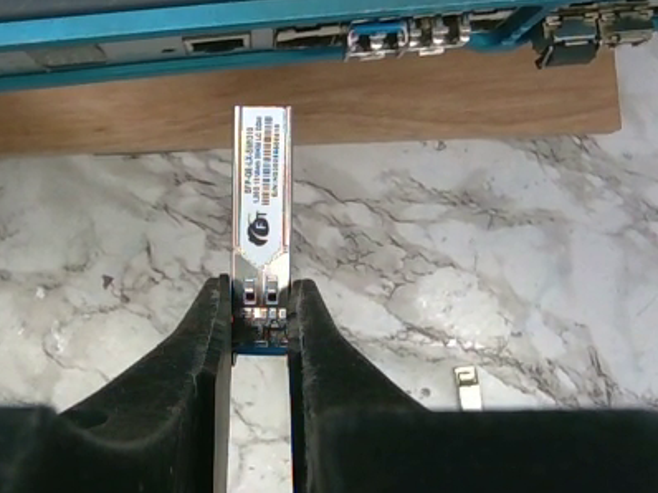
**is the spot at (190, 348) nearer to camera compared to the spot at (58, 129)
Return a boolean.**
True

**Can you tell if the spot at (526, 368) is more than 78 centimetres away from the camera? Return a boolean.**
False

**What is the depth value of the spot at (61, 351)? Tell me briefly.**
In camera coordinates, the spot at (61, 351) has a depth of 42.9 centimetres.

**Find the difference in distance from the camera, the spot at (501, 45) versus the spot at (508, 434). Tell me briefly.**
In this image, the spot at (501, 45) is behind the spot at (508, 434) by roughly 13.5 centimetres.

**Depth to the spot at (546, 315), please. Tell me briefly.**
The camera is separated from the spot at (546, 315) by 45.0 centimetres.

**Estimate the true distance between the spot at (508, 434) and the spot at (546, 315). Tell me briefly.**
Measured in 3D, the distance from the spot at (508, 434) to the spot at (546, 315) is 43.9 centimetres.

